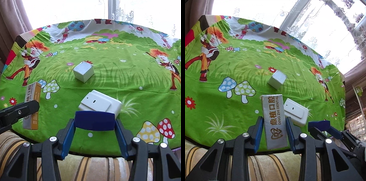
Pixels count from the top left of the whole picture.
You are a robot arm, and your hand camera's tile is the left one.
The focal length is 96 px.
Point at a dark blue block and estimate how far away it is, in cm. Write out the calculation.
Pixel: (94, 121)
Edge pixels: (74, 119), (115, 122)
Span in pixels = √((115 - 74)² + (122 - 119)²) = 41 px
Actual span ≈ 4.8 cm
Depth = focal length · actual span / span in pixels = 96 · 4.8 / 41 = 11.2 cm
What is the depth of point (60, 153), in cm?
6.4
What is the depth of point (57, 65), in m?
0.315
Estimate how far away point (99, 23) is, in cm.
44.7
